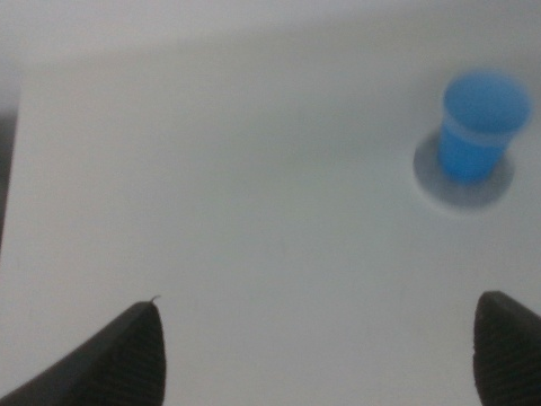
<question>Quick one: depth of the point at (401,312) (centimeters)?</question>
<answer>39.7 centimeters, roughly.</answer>
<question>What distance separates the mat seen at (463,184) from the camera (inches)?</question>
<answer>17.5 inches.</answer>
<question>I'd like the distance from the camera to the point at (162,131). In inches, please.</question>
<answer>Close to 20.9 inches.</answer>
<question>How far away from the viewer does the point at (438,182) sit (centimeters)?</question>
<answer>Approximately 45.0 centimeters.</answer>
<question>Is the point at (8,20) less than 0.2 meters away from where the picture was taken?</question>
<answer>no</answer>
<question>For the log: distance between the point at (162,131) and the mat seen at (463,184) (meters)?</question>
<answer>roughly 0.299 meters</answer>
